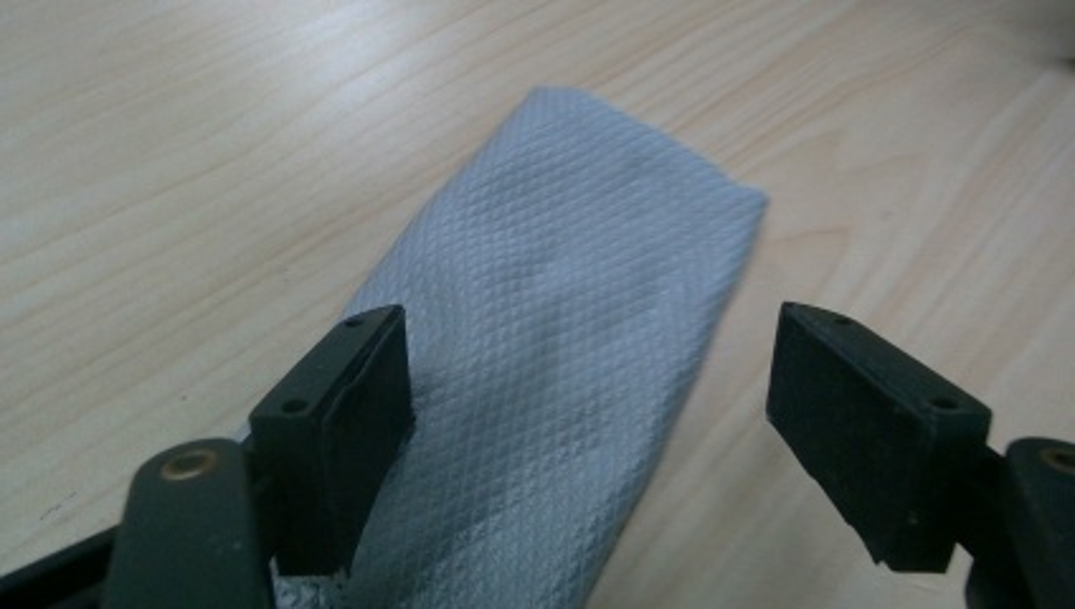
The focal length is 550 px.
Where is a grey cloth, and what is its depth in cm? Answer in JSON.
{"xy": [561, 267], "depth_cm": 11.9}
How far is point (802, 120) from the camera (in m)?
0.166
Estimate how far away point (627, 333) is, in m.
0.112
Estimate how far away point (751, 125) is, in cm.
16.4
